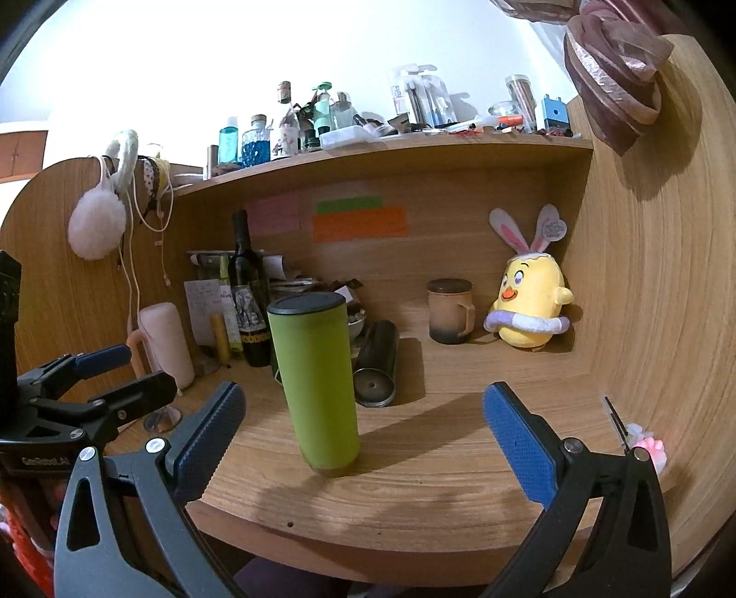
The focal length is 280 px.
Quick one: depth of the surface at (511, 288), in cm? Format: JSON
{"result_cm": 46.1}
If I'm looking through this camera, how far away is the surface at (354, 499), in cm? Format: JSON
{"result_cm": 22.3}
Compared with the surface at (218, 518), is the surface at (180, 112) closer to the camera? Format: JSON
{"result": false}
Q: distance between the surface at (511, 288) and the surface at (453, 231), in cm? Format: JSON
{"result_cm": 17.8}
What distance is the surface at (453, 231) from the camera at, in cm? Format: JSON
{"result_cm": 56.1}
is the camera less than 20 cm away from the surface at (401, 117)
Format: JSON
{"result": false}
In this picture, how far from the camera is the surface at (364, 321), in cm? Format: JSON
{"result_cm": 59.2}
Say how far the surface at (354, 499) is from the surface at (180, 112). I need it in cm. Format: JSON
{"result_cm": 104.2}
